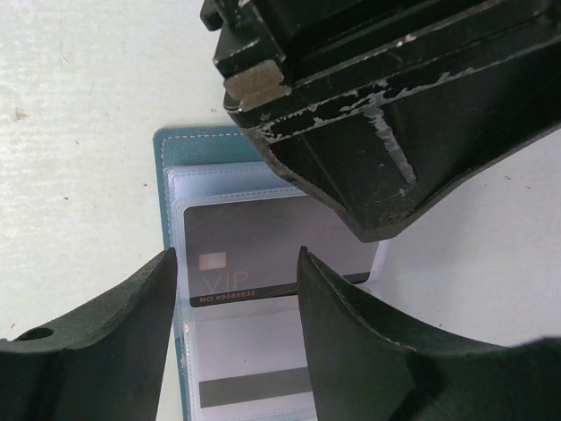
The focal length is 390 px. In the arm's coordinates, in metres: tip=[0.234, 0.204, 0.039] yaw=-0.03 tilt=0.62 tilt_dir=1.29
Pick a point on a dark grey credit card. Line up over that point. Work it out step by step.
Dark grey credit card: pixel (246, 236)
Where the gripper would land: (230, 245)
Offset right in the picture ≈ 0.007 m
Offset up in the picture ≈ 0.003 m
Picture right, in the arm's axes = (cos(yaw), sin(yaw)) = (cos(-0.03), sin(-0.03)) = (1.000, -0.030)
Picture up, in the arm's axes = (-sin(yaw), cos(yaw)) = (0.030, 1.000)
Move = offset right × picture right + offset up × picture up = 0.007 × (1.000, -0.030) + 0.003 × (0.030, 1.000) = (0.007, 0.003) m
Target = tip + move = (0.234, 0.204) + (0.007, 0.003) = (0.241, 0.207) m
Length of the move = √(0.007² + 0.003²) = 0.008 m
Lined up already (within 0.02 m)? 0.008 < 0.02, so yes
